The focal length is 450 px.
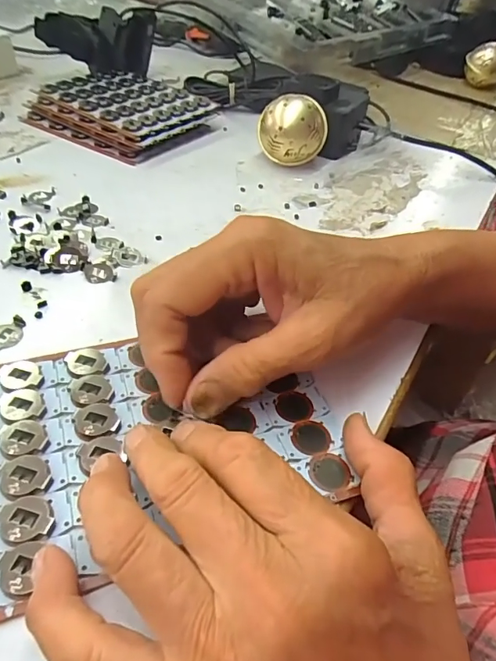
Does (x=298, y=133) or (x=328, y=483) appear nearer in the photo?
(x=328, y=483)

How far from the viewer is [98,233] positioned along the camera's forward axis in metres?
0.32

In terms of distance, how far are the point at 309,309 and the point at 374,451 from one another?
6.5 centimetres

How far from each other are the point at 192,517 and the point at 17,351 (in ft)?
0.48

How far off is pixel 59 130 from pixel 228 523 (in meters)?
0.42

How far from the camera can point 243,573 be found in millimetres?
127

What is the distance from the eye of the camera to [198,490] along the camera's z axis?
0.476 feet

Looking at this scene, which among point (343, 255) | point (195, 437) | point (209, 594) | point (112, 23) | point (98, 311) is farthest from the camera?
point (112, 23)

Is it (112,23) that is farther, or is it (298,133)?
(112,23)

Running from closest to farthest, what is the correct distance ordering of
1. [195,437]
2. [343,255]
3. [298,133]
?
[195,437]
[343,255]
[298,133]

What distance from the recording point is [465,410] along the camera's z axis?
119.5 cm

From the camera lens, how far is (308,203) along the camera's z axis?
1.216 ft

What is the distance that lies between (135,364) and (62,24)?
1.437 feet

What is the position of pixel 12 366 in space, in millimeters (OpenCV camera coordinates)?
(-115, 17, 221)

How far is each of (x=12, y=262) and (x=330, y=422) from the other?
0.707 ft

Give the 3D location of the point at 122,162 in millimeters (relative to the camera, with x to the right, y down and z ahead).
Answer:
(-111, -148, 400)

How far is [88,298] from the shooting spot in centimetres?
27.0

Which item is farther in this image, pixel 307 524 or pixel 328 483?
pixel 328 483

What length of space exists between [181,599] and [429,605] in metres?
0.08

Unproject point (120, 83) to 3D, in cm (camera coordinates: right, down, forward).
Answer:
(-13.2, -25.6, 47.0)

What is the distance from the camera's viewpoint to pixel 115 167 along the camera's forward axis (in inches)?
15.50

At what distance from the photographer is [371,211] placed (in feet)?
1.22

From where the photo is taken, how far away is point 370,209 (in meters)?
0.37
